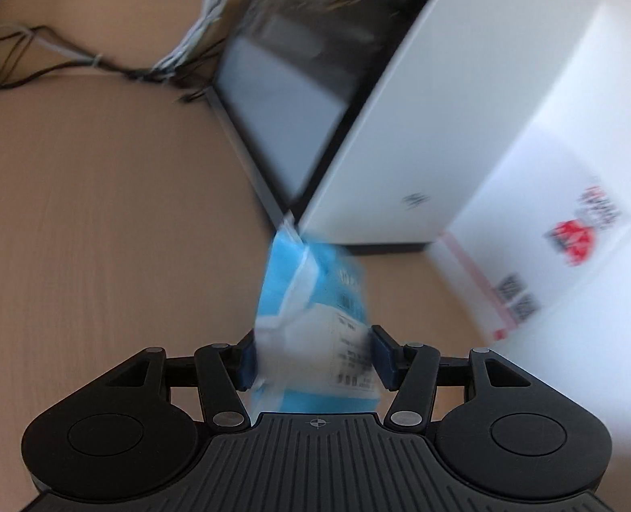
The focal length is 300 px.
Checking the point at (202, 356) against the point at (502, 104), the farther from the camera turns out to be the point at (502, 104).
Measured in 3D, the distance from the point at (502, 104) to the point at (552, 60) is 7.9 centimeters.
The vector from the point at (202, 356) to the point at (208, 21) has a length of 45.5 centimeters.
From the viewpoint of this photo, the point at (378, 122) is 15.8 centimeters away.
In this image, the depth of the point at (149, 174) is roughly 23.6 centimeters.
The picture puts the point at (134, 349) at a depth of 13.6 centimeters.
